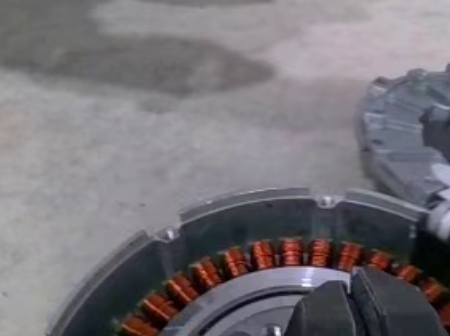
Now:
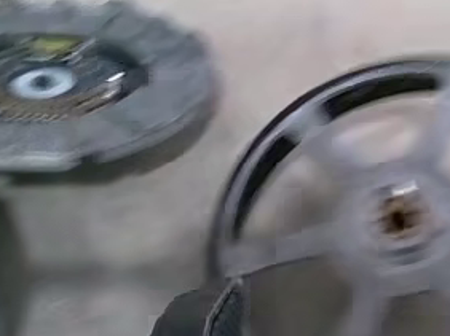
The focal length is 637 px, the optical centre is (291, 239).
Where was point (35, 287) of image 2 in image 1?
out of view
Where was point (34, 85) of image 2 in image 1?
out of view
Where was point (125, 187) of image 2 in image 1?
out of view
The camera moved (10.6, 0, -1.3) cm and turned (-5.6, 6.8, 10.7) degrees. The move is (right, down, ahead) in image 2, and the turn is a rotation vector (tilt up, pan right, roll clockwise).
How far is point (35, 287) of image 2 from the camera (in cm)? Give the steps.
Same point in image 1: out of view, so can't triangulate
Depth ≈ 15.9 cm
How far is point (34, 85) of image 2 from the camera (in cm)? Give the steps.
Same point in image 1: out of view, so can't triangulate
Depth ≈ 17.6 cm
